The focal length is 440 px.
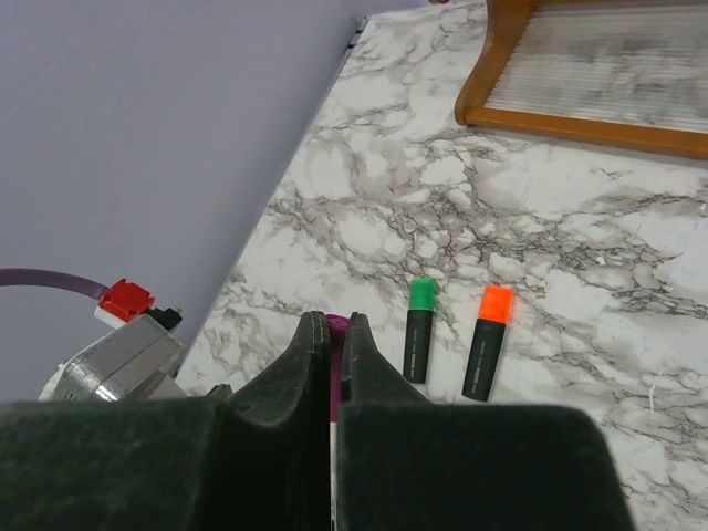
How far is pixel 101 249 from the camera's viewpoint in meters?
0.560

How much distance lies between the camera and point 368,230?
21.36 inches

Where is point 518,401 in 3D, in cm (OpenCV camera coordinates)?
(14.1, 11.6, 37.9)

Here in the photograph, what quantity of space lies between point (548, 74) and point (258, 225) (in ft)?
1.428

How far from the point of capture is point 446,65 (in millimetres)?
573

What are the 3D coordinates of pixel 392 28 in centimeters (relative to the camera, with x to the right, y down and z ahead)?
(5.4, -37.2, 66.5)

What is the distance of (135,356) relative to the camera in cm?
16.6

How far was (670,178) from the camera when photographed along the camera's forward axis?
377 mm

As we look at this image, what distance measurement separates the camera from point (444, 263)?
0.468m

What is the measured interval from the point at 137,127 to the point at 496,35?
1.481 ft

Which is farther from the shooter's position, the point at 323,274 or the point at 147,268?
the point at 147,268

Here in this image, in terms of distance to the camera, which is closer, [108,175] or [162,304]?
[108,175]

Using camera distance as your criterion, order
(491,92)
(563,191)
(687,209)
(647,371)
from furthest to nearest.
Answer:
(491,92) > (563,191) > (687,209) > (647,371)

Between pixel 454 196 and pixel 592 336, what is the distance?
20.9 cm

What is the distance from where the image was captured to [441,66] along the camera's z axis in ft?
1.895

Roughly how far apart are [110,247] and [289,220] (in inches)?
9.42

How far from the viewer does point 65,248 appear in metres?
0.529

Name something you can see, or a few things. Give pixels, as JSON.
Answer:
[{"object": "magenta-purple cap", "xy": [336, 323]}]
